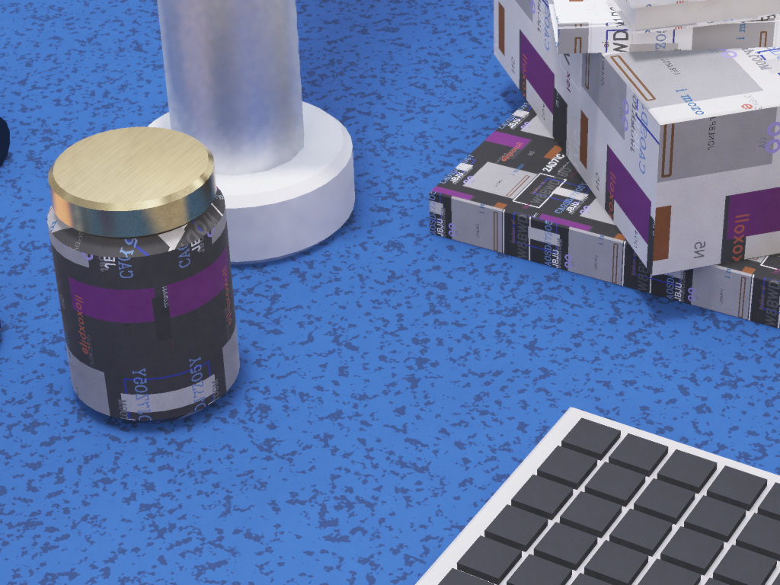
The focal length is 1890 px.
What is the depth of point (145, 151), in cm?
70.7
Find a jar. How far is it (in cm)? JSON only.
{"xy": [143, 273], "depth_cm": 68.7}
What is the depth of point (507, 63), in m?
0.92
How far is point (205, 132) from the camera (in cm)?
81.1
